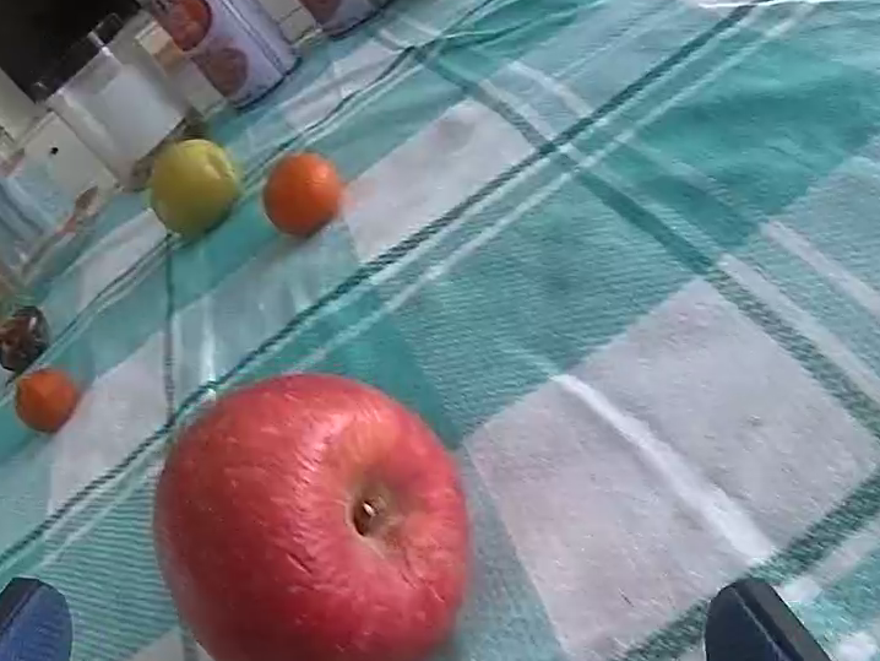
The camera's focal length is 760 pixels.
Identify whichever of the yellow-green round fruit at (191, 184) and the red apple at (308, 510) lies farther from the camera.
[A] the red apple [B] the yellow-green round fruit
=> B
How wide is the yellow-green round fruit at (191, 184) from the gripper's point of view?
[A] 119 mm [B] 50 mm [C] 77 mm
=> B
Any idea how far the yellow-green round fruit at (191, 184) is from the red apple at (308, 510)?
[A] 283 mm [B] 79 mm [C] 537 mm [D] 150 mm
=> A
